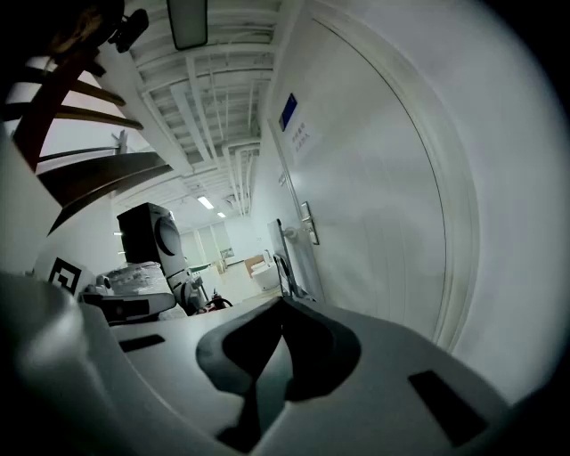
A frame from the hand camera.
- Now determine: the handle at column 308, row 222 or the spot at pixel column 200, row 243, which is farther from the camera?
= spot at pixel column 200, row 243
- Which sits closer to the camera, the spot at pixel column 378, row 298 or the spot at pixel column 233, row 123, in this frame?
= spot at pixel column 378, row 298
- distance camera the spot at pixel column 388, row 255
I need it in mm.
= 454
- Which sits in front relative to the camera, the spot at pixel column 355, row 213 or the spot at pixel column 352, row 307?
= spot at pixel column 355, row 213
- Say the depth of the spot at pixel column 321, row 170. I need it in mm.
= 689
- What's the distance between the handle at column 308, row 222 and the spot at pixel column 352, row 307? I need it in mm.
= 670
